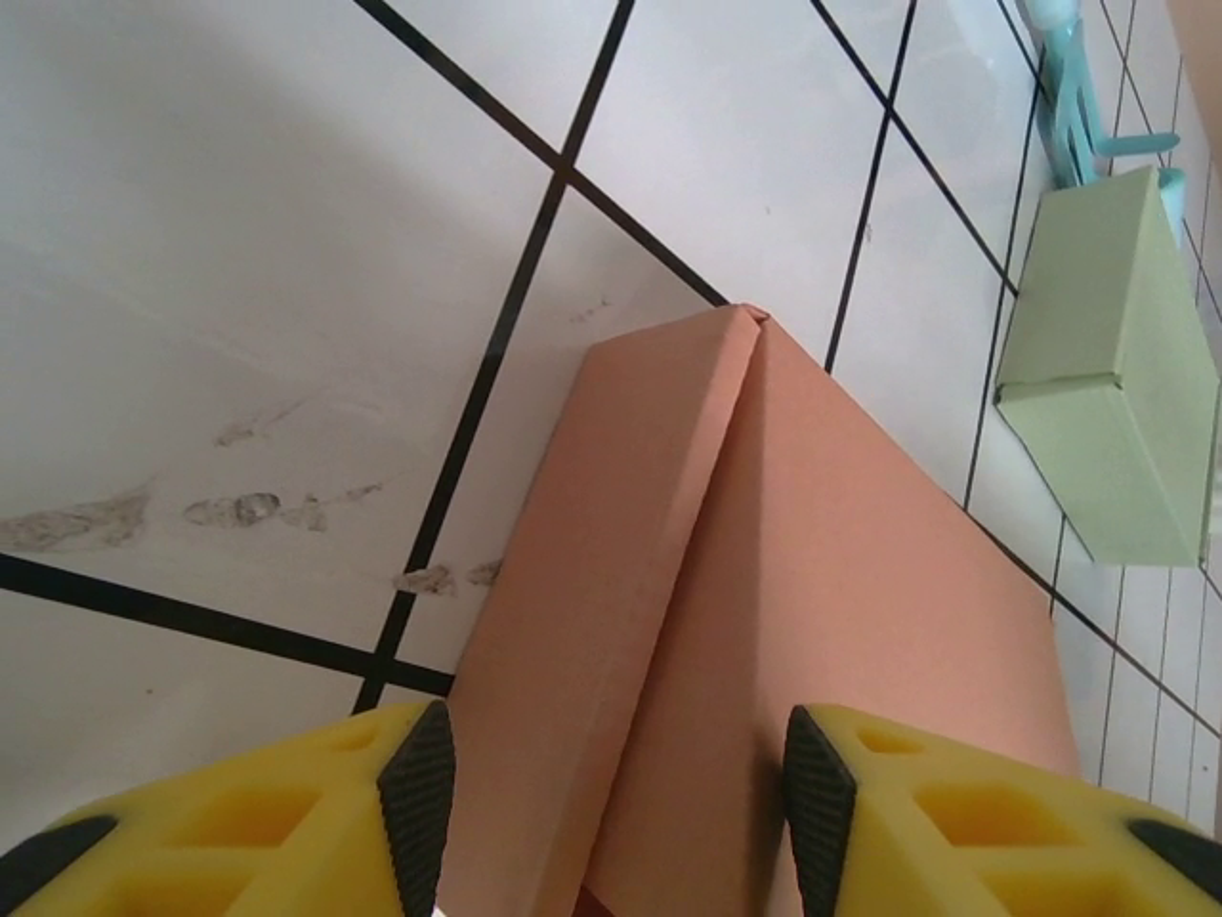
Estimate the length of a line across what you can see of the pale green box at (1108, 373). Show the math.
Actual size: about 17.6 cm
Endpoints: (1108, 180), (1108, 562)
Size in pixels = 562 - 180 = 382 px
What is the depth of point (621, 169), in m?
0.161
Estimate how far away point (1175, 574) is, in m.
0.483
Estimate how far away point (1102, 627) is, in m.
0.379
